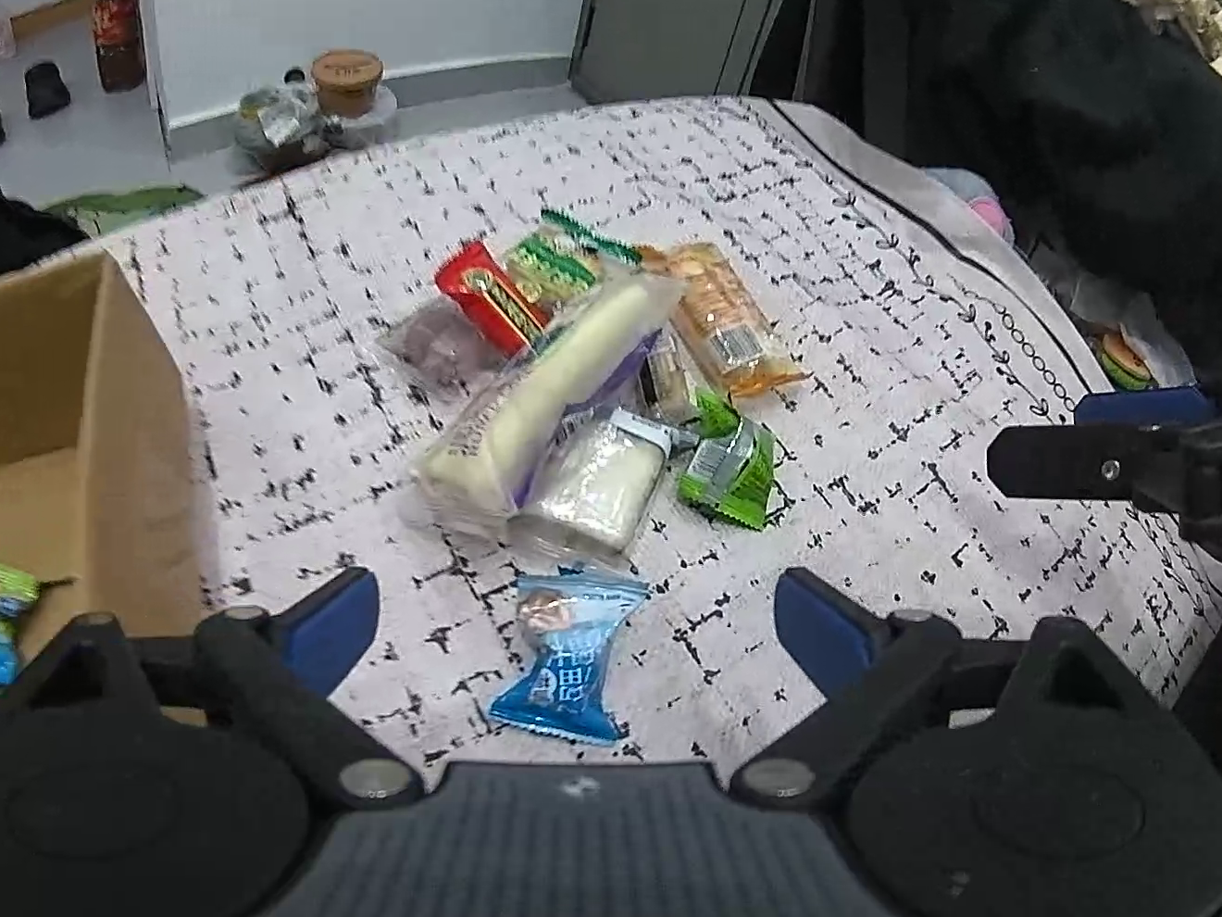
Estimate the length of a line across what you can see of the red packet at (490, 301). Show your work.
True span ~ 2.6 cm
Edge pixels: (469, 320), (513, 281)
Span in the image = sqrt((513 - 469)**2 + (320 - 281)**2) = 59 px
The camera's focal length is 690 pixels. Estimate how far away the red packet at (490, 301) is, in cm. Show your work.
Depth = focal length * true span / span in the image = 690 * 2.6 / 59 = 30.4 cm
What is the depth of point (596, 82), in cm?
146.9
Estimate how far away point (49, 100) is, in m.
1.156
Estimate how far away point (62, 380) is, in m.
0.227
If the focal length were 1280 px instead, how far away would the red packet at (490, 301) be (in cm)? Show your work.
Depth = focal length * true span / span in the image = 1280 * 2.6 / 59 = 56.4 cm
